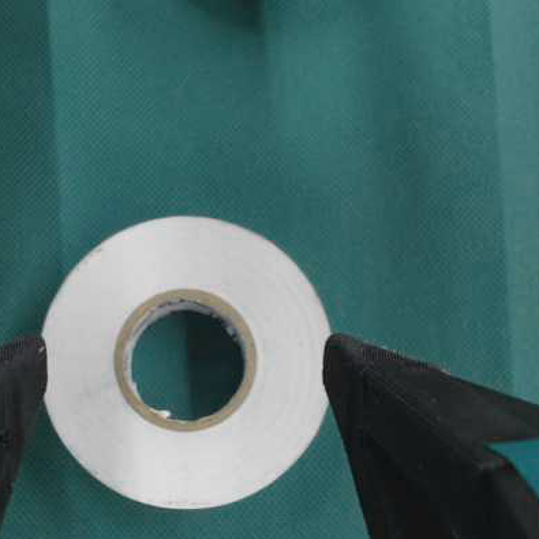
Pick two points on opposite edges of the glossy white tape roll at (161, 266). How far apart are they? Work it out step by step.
Actual size ≈ 7.4 cm
Edge pixels: (186, 217), (186, 508)
Apparent size = 508 - 217 = 291 px
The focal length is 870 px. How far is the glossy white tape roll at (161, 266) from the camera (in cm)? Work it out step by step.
Distance from the camera = focal length × actual size / apparent size = 870 × 7.4 / 291 = 22.1 cm
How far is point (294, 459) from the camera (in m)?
0.217
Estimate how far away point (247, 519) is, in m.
0.234
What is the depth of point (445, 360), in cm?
23.8
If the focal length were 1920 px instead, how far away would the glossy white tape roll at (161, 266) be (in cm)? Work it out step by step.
Distance from the camera = focal length × actual size / apparent size = 1920 × 7.4 / 291 = 48.8 cm
